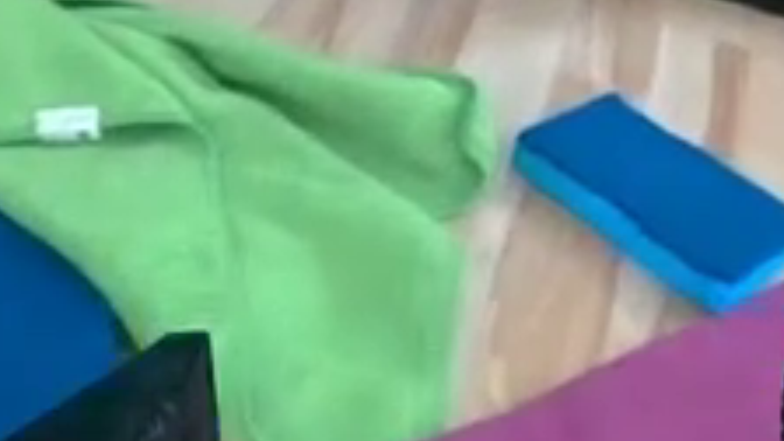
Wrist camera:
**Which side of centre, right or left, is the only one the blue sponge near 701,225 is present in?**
right

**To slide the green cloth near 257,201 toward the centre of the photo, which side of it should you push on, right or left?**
left

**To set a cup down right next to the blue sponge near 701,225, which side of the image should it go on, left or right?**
right

